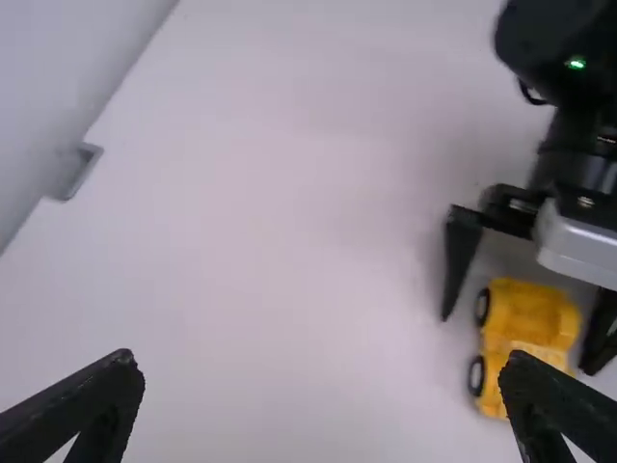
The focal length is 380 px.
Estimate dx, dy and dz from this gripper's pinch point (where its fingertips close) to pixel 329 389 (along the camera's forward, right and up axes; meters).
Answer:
(0.174, 0.008, -0.076)

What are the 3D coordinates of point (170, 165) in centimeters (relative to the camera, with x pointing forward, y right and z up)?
(36.0, -14.1, 6.7)

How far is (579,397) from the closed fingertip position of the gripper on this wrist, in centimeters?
5.5

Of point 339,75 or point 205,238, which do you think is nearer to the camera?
point 205,238

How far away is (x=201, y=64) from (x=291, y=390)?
348 mm

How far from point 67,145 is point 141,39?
0.524 ft

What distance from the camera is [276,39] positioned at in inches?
16.33

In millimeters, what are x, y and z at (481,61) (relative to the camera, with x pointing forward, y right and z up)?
(377, 166, 176)

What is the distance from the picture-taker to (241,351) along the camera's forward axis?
11.18 inches

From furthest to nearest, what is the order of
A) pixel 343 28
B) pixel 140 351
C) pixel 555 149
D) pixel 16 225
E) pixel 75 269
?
pixel 343 28 → pixel 16 225 → pixel 75 269 → pixel 140 351 → pixel 555 149

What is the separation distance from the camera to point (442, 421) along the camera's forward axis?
0.26m

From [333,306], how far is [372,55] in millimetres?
267

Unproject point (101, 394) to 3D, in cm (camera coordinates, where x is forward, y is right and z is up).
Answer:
(7.8, -4.5, -3.4)

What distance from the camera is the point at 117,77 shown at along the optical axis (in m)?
0.43

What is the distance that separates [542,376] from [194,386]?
256 millimetres

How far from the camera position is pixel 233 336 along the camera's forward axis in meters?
0.29

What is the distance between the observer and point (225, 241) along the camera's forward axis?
32.2 centimetres

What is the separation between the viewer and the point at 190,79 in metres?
0.40

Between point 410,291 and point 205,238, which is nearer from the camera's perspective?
point 410,291

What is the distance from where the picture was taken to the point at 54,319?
308 millimetres

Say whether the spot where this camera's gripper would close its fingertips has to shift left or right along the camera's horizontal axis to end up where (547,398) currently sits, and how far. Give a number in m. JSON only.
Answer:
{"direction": "right", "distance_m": 0.047}

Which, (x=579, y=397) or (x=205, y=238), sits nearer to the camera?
(x=579, y=397)

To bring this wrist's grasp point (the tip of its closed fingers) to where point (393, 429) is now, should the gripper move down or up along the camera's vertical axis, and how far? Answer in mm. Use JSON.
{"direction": "down", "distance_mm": 98}

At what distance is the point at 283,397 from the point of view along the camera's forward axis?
0.881ft

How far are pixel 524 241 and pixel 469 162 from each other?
83 millimetres

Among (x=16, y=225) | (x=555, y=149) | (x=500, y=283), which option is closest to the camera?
(x=555, y=149)

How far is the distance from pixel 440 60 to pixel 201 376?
1.211 feet
